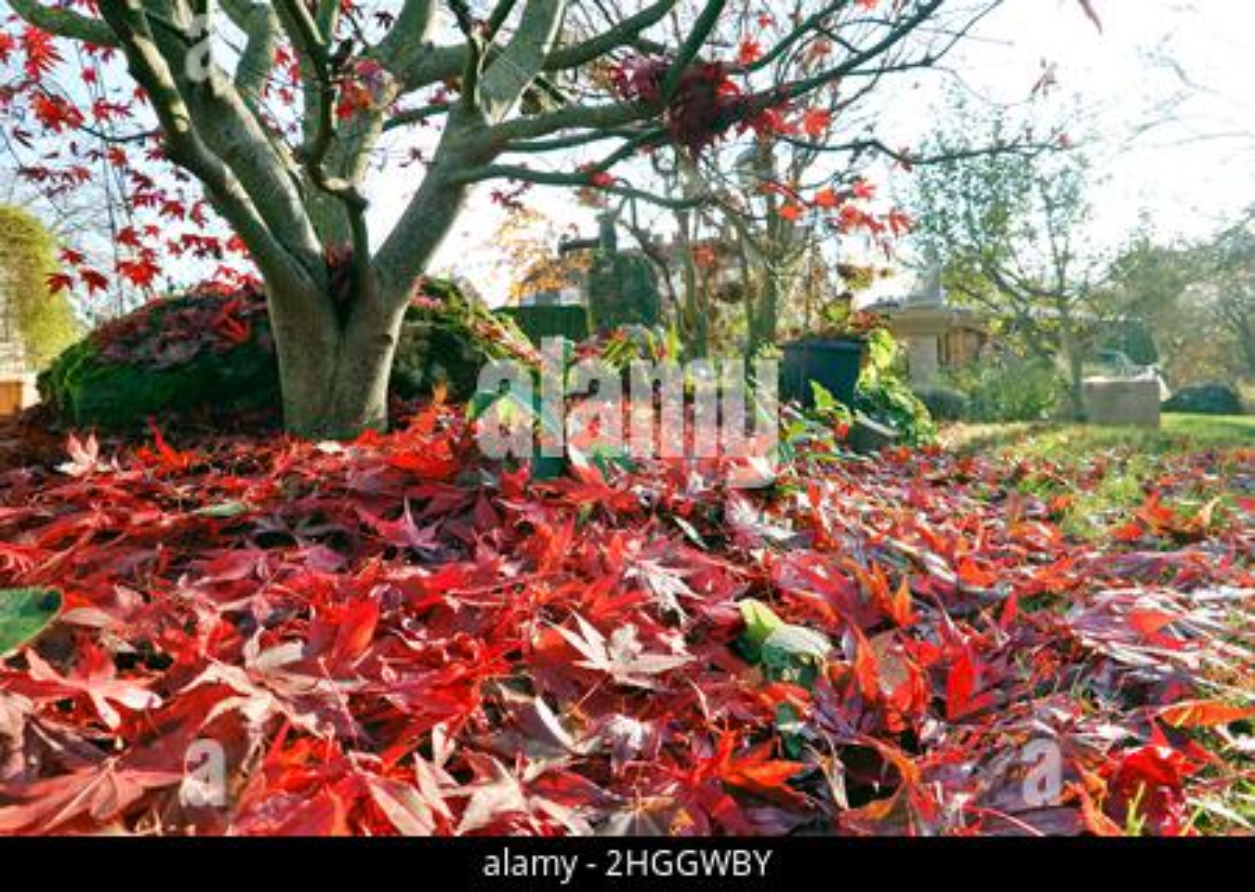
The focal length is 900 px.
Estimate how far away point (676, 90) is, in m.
2.138
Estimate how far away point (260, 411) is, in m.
2.693
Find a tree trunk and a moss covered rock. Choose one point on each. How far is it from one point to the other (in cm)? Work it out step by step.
Tree trunk: at (333, 366), depth: about 241.9 cm
Moss covered rock: at (241, 360), depth: about 270.0 cm
Difference in the image plane: about 37.2 cm
Depth difference = 270.0 - 241.9 = 28.1 cm
Straight-line distance = sqrt(difference in the image plane^2 + depth difference^2) = sqrt(37.2^2 + 28.1^2) = 46.6 cm
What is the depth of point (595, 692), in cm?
136.0
